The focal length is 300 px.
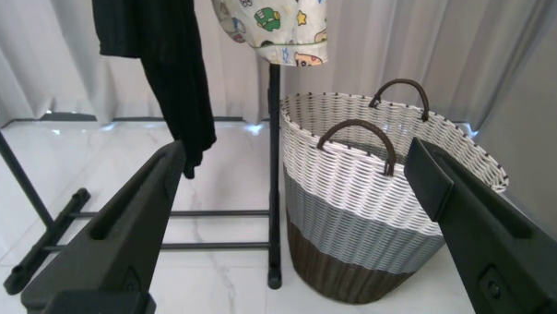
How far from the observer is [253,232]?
102.4 cm

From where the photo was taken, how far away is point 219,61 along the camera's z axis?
1523mm

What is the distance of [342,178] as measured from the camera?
2.016ft

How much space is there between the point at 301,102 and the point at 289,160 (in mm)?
216

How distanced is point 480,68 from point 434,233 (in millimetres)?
1306

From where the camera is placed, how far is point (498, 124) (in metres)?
1.266

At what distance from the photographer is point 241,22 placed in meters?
0.600

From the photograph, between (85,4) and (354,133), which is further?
(85,4)

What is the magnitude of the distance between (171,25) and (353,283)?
0.698 m

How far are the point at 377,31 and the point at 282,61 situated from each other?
1.000 metres

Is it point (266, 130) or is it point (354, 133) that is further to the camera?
point (266, 130)

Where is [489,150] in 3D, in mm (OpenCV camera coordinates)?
(917, -26, 1302)

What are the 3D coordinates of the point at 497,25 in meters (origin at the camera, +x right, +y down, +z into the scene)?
(1.029, -0.617, 1.399)

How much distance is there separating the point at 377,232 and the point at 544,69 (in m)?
1.006

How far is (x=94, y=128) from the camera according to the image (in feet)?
5.132

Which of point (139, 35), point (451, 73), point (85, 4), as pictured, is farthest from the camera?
point (451, 73)

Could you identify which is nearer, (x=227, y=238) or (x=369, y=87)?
(x=227, y=238)

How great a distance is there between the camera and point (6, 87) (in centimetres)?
151.8

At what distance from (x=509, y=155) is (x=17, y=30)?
2.272 metres

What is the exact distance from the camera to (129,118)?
1.636m

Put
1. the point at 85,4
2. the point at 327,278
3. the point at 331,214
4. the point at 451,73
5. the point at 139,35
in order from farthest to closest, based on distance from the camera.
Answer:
the point at 451,73 > the point at 85,4 > the point at 327,278 > the point at 331,214 > the point at 139,35

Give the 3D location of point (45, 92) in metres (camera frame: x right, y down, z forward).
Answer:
(-1.269, -0.349, 1.589)

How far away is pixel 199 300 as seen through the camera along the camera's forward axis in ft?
2.668
